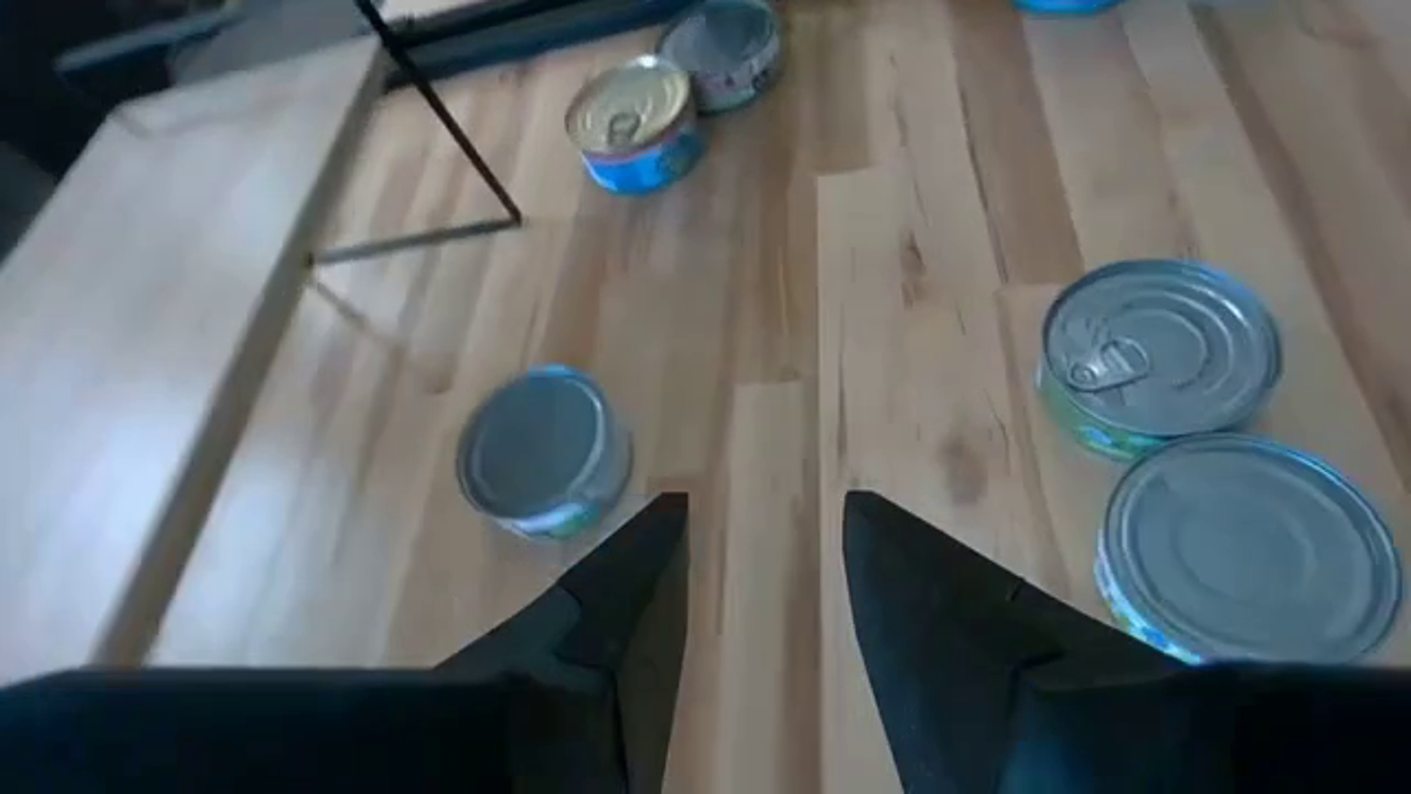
Side to side, the width of the silver-lidded tin at (545,442) is about 0.078 m.
The silver lid at (1158,329) sits 0.292 m from the camera.
